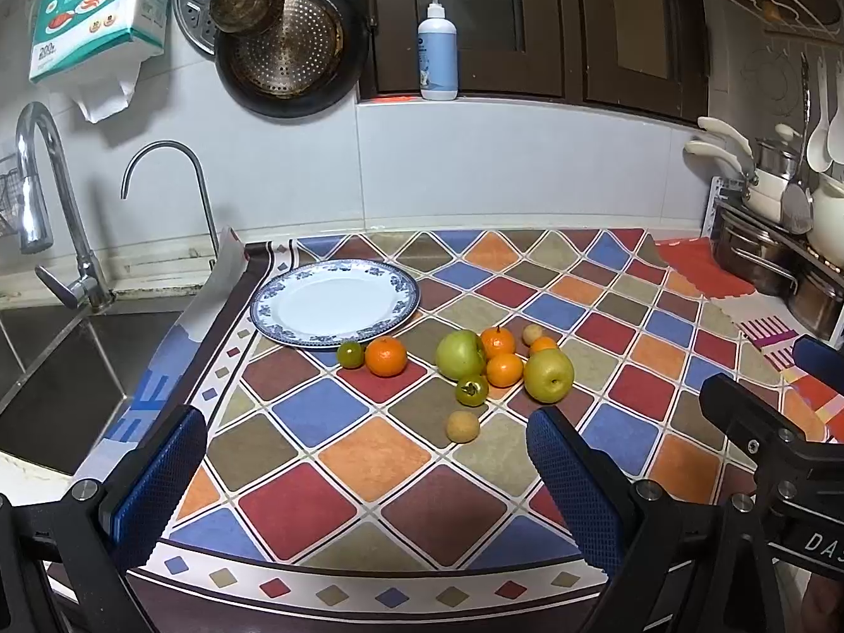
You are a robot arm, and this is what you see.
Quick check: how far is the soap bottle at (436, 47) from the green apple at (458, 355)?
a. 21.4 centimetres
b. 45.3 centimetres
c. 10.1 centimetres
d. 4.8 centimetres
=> b
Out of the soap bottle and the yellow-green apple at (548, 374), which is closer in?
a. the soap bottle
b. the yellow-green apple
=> b
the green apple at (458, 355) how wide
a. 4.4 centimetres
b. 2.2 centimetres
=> a
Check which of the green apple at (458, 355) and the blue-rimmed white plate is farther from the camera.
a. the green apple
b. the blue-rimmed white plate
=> b
